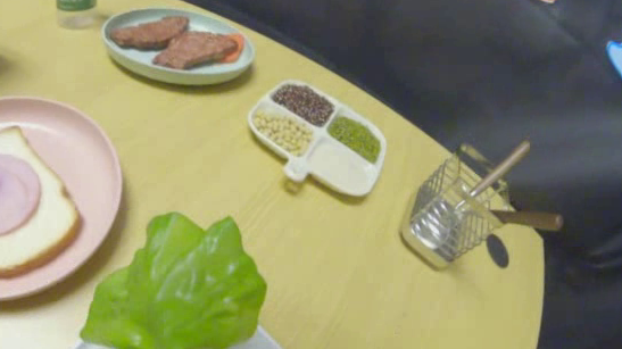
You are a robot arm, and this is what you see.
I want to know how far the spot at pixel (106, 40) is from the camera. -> 40.2 centimeters.
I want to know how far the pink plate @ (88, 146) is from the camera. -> 29.0 centimeters.
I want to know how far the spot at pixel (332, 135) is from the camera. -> 46.4 centimeters.
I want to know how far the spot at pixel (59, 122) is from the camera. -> 28.9 centimeters.
